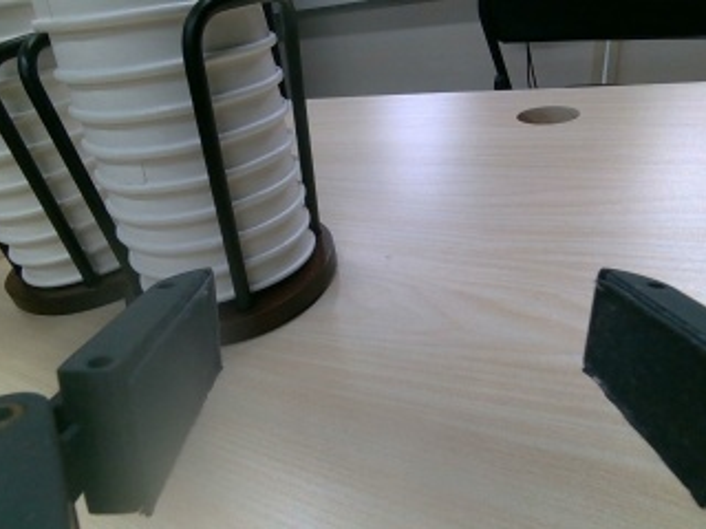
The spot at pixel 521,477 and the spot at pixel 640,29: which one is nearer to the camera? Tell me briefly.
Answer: The spot at pixel 521,477 is closer.
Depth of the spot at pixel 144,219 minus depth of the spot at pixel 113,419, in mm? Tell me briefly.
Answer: Around 124mm, I think.
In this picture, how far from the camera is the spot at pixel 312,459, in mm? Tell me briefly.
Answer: Its depth is about 154mm.
